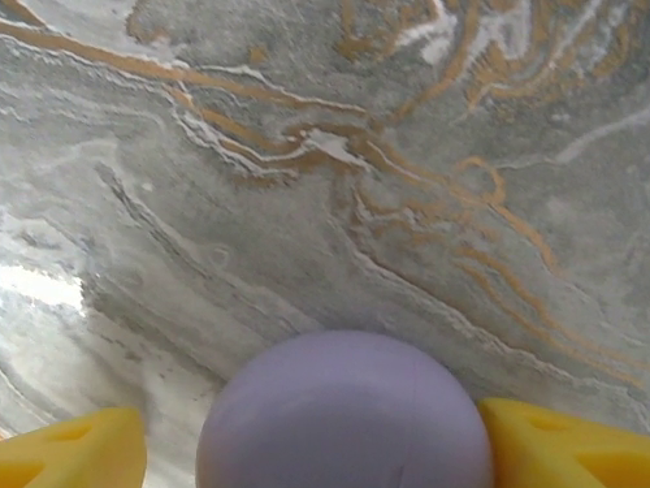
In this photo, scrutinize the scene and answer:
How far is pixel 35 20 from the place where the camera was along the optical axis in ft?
0.254

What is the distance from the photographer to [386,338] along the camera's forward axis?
8.6 cm

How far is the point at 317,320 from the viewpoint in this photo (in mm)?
92

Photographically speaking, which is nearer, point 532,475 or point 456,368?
point 532,475

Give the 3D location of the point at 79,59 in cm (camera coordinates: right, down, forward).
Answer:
(-4.0, -3.0, 7.9)

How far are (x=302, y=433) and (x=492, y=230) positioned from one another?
0.149ft

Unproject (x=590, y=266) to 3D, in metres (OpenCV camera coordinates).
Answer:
(0.046, 0.004, 0.089)

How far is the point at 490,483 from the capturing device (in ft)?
0.274

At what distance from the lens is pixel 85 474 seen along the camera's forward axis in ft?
0.231

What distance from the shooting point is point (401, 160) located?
0.276 ft

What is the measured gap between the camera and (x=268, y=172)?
0.277 feet

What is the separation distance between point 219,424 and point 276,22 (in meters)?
0.064

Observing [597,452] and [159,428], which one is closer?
[597,452]

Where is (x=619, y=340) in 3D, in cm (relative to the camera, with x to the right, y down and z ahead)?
(5.3, 1.7, 9.3)

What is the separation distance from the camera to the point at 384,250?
0.088 m

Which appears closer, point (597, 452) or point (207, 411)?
point (597, 452)

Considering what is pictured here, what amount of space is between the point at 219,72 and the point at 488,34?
0.043 metres

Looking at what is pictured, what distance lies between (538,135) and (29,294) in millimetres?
93

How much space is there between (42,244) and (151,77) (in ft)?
0.116

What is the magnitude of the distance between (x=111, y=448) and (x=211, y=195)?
1.72 inches

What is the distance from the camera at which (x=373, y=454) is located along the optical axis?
7.5cm
